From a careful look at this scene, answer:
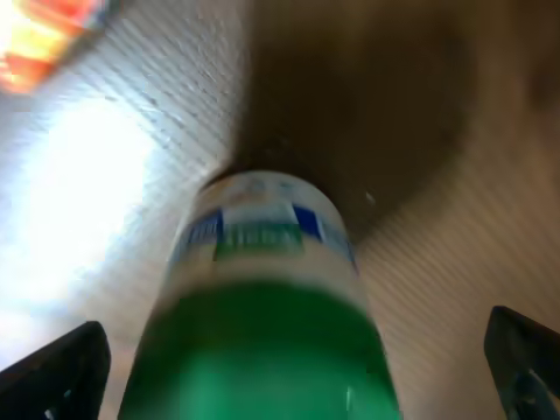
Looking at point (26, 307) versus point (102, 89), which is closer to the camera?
point (102, 89)

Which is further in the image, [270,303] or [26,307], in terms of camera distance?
[26,307]

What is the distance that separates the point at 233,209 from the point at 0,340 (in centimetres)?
15.2

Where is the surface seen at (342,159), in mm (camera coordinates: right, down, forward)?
(23, -19, 138)

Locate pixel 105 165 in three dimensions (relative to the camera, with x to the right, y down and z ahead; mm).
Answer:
(-62, -16, 136)

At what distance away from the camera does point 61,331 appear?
18.1 centimetres

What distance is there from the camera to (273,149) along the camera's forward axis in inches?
5.33

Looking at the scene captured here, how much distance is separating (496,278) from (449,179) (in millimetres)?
63

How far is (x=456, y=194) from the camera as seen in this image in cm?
14.8

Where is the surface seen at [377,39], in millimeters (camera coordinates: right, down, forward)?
(30, -53, 117)

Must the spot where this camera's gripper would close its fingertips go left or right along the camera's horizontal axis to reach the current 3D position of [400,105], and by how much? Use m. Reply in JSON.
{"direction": "right", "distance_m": 0.040}

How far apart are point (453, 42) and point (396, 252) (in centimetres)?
8.4

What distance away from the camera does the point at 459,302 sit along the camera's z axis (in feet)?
0.593

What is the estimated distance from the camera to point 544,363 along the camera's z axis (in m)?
0.069

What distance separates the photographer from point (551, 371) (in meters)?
0.067

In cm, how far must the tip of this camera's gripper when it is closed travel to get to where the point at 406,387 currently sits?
15.6

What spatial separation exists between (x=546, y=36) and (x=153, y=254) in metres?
0.162

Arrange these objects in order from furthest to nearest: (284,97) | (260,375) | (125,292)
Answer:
(125,292) > (284,97) > (260,375)

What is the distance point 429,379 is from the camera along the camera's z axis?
0.213 m

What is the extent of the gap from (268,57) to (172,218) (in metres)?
0.071

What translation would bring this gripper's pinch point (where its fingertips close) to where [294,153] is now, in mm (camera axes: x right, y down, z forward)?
(3, -55, 42)

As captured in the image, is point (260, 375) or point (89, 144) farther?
point (89, 144)

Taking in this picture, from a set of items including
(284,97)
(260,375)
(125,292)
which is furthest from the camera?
(125,292)

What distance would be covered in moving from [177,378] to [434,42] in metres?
0.118

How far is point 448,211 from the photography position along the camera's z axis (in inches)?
5.99

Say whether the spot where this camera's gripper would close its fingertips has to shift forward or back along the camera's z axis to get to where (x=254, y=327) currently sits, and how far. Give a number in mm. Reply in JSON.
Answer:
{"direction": "back", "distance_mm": 21}

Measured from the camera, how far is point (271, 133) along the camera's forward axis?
13.2 cm
